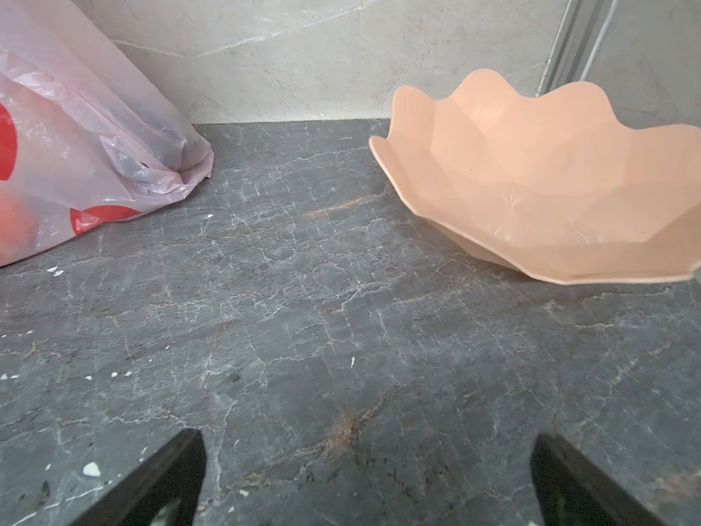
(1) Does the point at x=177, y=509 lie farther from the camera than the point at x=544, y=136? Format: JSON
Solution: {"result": false}
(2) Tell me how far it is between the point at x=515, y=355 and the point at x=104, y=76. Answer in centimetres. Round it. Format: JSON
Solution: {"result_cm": 33}
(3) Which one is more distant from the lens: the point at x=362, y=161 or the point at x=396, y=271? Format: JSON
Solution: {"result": "point at x=362, y=161"}
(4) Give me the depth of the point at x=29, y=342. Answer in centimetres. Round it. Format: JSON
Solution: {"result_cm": 22}
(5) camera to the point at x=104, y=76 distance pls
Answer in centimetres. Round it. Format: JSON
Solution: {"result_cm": 25}
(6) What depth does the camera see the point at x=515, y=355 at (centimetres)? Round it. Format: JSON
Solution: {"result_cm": 20}
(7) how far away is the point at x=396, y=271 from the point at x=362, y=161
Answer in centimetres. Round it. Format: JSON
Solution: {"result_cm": 15}
